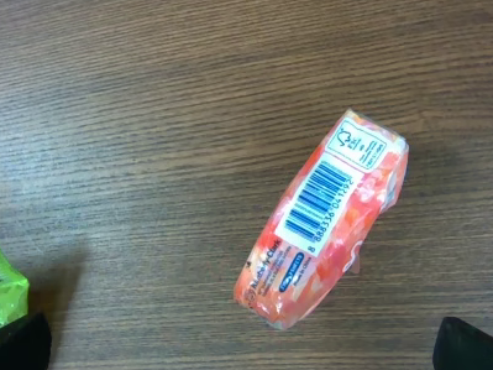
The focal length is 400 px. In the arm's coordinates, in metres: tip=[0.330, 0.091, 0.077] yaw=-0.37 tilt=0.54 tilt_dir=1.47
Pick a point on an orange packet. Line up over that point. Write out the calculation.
Orange packet: at (326, 219)
Where the gripper would land: (259, 306)
Error right in the picture ≈ 0.022 m
Error up in the picture ≈ 0.029 m
Picture right, in the arm's axes = (cos(yaw), sin(yaw)) = (cos(-0.37), sin(-0.37)) = (0.932, -0.362)
Picture up, in the arm's axes = (-sin(yaw), cos(yaw)) = (0.362, 0.932)
Move = error right × picture right + error up × picture up = 0.022 × (0.932, -0.362) + 0.029 × (0.362, 0.932) = (0.031, 0.019) m
Goal = tip + move = (0.330, 0.091) + (0.031, 0.019) = (0.361, 0.110) m
Distance to move = √(0.031² + 0.019²) = 0.036 m
Lined up already (within 0.02 m)? 0.036 ≥ 0.02, so no
